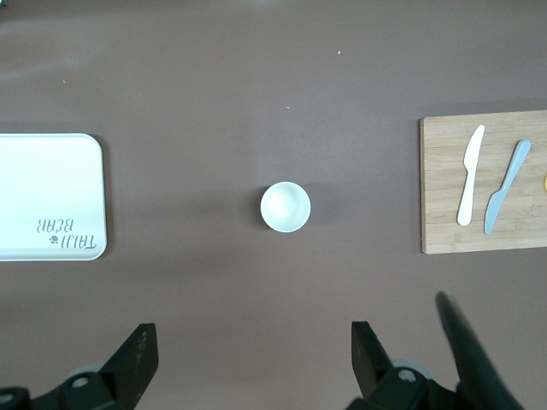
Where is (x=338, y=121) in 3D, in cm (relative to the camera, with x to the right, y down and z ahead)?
(10.8, -14.7, 57.2)

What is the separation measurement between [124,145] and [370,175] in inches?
17.02

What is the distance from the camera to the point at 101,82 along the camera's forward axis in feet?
1.832

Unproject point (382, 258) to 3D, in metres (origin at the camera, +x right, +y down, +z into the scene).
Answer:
(0.193, 0.094, 0.596)

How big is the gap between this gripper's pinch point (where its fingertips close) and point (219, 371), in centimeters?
52.4

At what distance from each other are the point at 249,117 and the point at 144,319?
412 mm

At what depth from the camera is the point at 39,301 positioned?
597 mm

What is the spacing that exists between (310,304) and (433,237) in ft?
0.817

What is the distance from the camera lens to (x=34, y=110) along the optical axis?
562 mm

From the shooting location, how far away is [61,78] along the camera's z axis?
1.827ft

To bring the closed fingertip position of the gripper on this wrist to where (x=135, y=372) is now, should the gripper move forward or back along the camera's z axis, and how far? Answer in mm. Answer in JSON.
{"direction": "back", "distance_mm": 39}

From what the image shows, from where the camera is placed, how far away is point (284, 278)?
599 mm

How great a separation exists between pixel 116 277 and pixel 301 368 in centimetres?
37.9

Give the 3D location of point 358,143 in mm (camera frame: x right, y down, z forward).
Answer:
(145, -110, 576)

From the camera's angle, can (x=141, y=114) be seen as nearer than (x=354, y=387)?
Yes

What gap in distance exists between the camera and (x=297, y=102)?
1.862ft

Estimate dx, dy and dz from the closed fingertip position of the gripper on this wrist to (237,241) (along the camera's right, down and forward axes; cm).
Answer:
(-5.7, 0.3, 42.7)

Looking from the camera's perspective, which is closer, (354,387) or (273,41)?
(273,41)

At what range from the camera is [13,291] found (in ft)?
1.949

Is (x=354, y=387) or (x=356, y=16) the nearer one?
(x=356, y=16)

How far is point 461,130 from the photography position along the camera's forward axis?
0.564 meters

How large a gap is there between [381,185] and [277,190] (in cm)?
18.9

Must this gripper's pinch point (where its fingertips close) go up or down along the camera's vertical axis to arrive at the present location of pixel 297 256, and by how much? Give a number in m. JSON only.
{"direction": "down", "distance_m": 0.031}

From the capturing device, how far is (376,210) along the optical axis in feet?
1.929

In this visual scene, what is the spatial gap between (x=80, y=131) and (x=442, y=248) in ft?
2.180
